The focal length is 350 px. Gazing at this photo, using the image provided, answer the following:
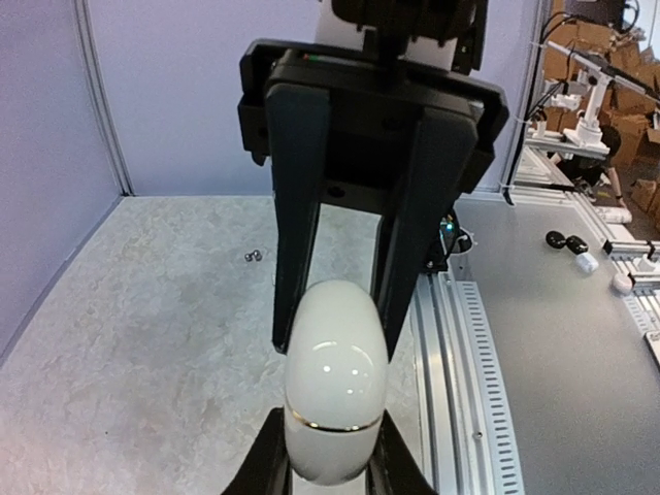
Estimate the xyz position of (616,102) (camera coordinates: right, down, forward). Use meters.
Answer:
(3.250, -1.578, 2.800)

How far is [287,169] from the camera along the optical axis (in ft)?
0.326

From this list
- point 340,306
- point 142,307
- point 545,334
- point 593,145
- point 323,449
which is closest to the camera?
point 323,449

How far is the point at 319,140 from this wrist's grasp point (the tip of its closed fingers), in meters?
0.083

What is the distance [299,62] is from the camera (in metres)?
0.106

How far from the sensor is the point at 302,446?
65 mm

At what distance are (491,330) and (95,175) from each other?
3.105 feet

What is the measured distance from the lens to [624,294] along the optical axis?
531 millimetres

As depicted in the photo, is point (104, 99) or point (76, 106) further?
point (104, 99)

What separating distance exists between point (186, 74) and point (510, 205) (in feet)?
2.715

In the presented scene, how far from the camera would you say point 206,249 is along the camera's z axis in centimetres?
66.5

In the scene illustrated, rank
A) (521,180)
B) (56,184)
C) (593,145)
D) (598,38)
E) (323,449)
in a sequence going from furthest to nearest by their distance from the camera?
(598,38)
(593,145)
(521,180)
(56,184)
(323,449)

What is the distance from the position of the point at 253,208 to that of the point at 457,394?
56.3 centimetres

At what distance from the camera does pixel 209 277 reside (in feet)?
1.978

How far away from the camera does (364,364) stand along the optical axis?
73mm

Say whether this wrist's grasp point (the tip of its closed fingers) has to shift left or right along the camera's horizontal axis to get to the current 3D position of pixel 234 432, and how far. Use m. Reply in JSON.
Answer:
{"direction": "left", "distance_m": 0.116}

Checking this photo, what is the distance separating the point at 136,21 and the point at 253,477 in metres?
0.885

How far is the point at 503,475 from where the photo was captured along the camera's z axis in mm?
325

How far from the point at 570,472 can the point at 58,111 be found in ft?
3.698

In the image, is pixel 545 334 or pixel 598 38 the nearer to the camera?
pixel 545 334

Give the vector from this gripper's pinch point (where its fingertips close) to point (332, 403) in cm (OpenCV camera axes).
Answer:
(0.1, -2.1, -2.8)

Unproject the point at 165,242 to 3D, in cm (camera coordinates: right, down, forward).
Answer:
(-33.8, 0.0, 68.4)

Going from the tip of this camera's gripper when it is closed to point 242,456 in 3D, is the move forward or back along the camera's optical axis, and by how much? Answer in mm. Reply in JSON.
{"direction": "forward", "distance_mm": 271}

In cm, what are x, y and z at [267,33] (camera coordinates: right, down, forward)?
(-12.4, -43.7, 63.8)

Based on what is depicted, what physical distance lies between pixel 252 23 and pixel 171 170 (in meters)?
0.439

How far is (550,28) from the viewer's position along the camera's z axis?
1.786 ft

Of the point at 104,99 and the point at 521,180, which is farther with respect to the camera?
the point at 521,180
